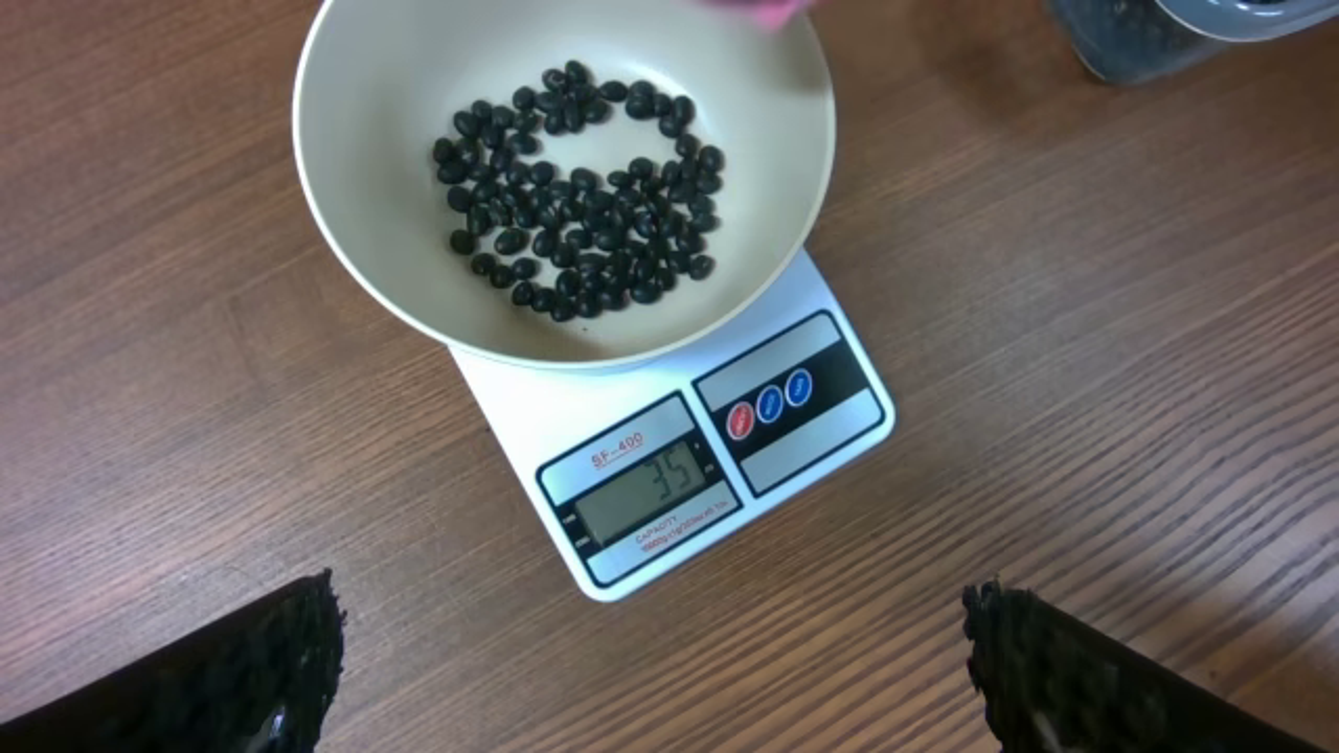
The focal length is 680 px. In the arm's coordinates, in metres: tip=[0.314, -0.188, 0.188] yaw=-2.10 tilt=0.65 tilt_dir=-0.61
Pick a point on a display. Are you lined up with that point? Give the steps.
Display: pixel (653, 484)
Where the gripper would land if lowered straight down: (643, 546)
Gap right in the image ≈ 0.004 m
Gap up in the image ≈ 0.024 m
Image right, in the arm's axes = (cos(yaw), sin(yaw)) = (cos(-2.10), sin(-2.10)) = (-0.505, -0.863)
Image up, in the arm's axes = (-sin(yaw), cos(yaw)) = (0.863, -0.505)
Move = gap right * image right + gap up * image up = 0.004 * (-0.505, -0.863) + 0.024 * (0.863, -0.505) = (0.019, -0.016) m
Goal = tip + move = (0.314, -0.188) + (0.019, -0.016) = (0.333, -0.204) m
Distance to move = sqrt(0.019^2 + (-0.016)^2) = 0.025 m
Lined up (within 0.02 m)? 0.025 >= 0.02, so no
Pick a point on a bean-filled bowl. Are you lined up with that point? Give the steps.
Bean-filled bowl: pixel (565, 153)
Where the gripper would land if lowered straight down: (643, 546)
Gap right in the image ≈ -0.034 m
Gap up in the image ≈ 0.156 m
Image right, in the arm's axes = (cos(yaw), sin(yaw)) = (cos(-2.10), sin(-2.10)) = (-0.505, -0.863)
Image up, in the arm's axes = (-sin(yaw), cos(yaw)) = (0.863, -0.505)
Move = gap right * image right + gap up * image up = -0.034 * (-0.505, -0.863) + 0.156 * (0.863, -0.505) = (0.152, -0.049) m
Goal = tip + move = (0.314, -0.188) + (0.152, -0.049) = (0.466, -0.237) m
Distance to move = sqrt(0.152^2 + (-0.049)^2) = 0.160 m
Lined up (within 0.02 m)? 0.160 >= 0.02, so no
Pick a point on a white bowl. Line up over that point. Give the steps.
White bowl: pixel (406, 59)
Where the gripper would land if lowered straight down: (643, 546)
Gap right in the image ≈ -0.090 m
Gap up in the image ≈ 0.176 m
Image right, in the arm's axes = (cos(yaw), sin(yaw)) = (cos(-2.10), sin(-2.10)) = (-0.505, -0.863)
Image up, in the arm's axes = (-sin(yaw), cos(yaw)) = (0.863, -0.505)
Move = gap right * image right + gap up * image up = -0.090 * (-0.505, -0.863) + 0.176 * (0.863, -0.505) = (0.197, -0.011) m
Goal = tip + move = (0.314, -0.188) + (0.197, -0.011) = (0.511, -0.199) m
Distance to move = sqrt(0.197^2 + (-0.011)^2) = 0.197 m
Already lined up (within 0.02 m)? 0.197 >= 0.02, so no
